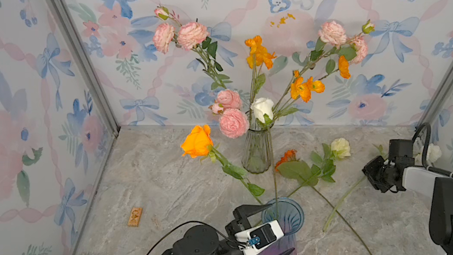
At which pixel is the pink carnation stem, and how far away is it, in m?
(233, 123), 0.776 m
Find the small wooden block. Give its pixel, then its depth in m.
(136, 217), 0.979 m
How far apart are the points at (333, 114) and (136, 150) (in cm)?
74.7
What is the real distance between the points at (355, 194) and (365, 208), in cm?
5.8
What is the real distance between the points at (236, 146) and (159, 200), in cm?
33.0
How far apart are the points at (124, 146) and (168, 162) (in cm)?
18.5
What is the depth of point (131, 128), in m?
1.25
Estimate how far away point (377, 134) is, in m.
1.22
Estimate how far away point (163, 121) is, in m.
1.26
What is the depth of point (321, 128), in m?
1.25
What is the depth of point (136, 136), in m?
1.22
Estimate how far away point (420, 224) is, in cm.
98.3
